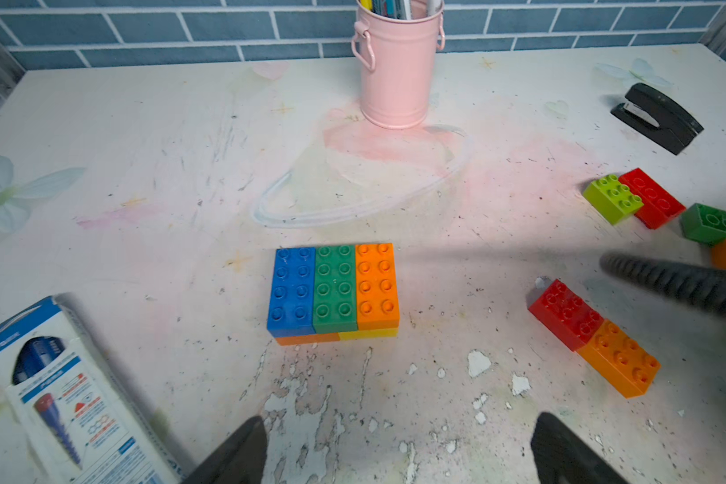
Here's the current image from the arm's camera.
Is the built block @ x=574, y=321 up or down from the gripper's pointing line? Down
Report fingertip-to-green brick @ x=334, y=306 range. 5.4 inches
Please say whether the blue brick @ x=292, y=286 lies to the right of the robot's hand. No
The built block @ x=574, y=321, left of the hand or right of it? Right
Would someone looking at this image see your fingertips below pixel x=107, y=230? Yes
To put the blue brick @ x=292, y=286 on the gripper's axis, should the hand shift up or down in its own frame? Down
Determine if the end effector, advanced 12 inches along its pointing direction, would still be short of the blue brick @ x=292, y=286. No
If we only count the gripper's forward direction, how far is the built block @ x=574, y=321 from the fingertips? 5.2 inches
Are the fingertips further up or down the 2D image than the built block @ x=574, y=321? Down
